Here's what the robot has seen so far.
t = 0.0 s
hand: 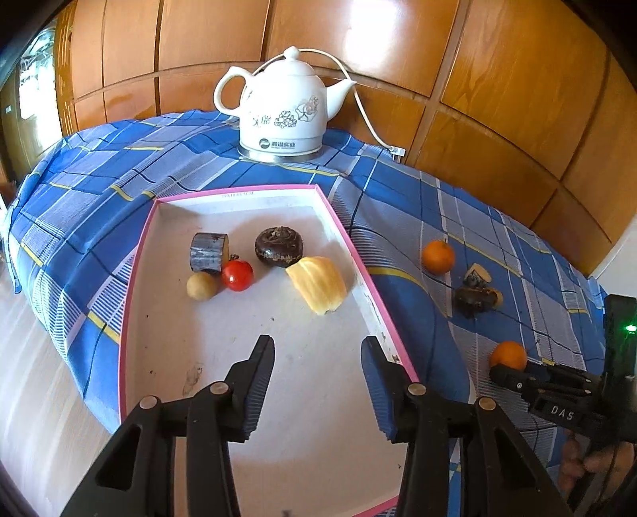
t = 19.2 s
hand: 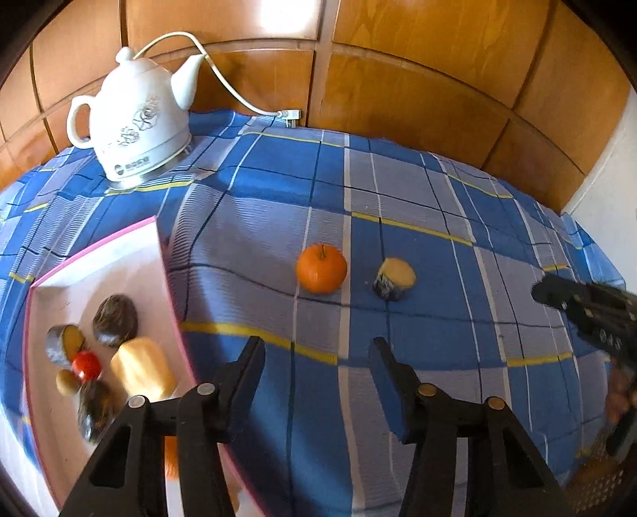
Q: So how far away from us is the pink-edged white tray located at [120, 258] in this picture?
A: around 0.182m
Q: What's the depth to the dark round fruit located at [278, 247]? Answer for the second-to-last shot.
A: around 0.203m
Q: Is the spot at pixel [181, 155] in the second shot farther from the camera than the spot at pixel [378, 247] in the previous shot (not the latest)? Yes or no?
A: yes
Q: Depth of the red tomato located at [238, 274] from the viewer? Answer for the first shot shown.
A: around 0.183m
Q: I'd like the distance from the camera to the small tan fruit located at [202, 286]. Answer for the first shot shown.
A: around 0.172m
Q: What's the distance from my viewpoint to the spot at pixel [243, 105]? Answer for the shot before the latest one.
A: around 0.310m
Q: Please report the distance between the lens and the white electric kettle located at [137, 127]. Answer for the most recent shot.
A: around 0.191m
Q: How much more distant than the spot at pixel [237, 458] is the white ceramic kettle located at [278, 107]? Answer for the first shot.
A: around 0.173m
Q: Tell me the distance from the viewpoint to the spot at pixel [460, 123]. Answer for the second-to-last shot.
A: around 0.373m
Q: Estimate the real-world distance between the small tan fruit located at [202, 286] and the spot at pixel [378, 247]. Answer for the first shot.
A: around 0.162m
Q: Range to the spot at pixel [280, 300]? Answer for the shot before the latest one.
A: around 0.198m
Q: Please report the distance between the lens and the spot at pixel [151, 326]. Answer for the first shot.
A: around 0.160m
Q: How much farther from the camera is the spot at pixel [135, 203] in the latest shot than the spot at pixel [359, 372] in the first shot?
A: 0.056m
